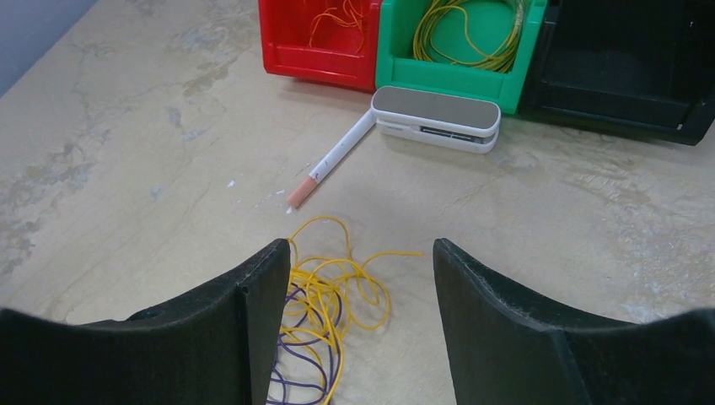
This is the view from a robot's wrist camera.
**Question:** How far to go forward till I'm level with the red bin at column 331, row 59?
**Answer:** about 23.2 centimeters

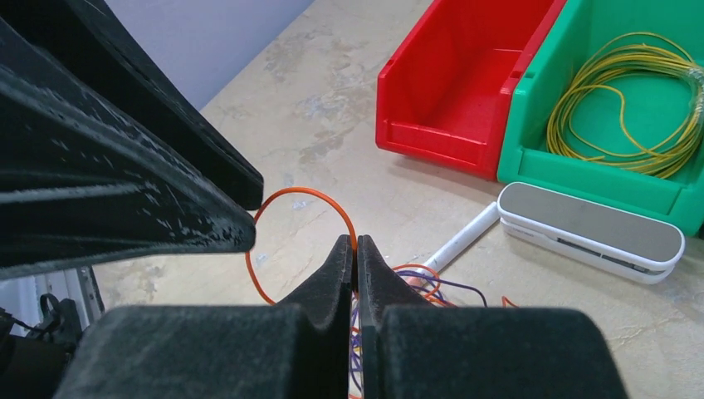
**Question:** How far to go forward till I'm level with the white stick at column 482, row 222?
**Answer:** about 8.5 centimeters

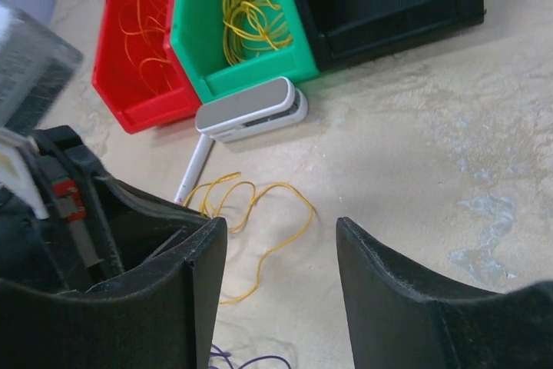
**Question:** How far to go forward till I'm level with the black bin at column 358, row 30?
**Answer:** about 16.6 centimeters

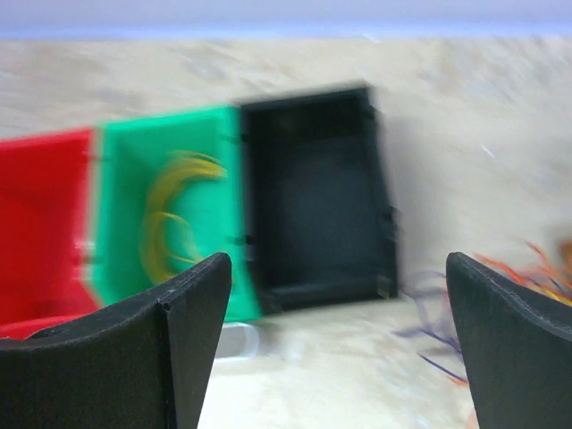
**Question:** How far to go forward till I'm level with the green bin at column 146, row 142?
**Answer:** about 19.8 centimeters

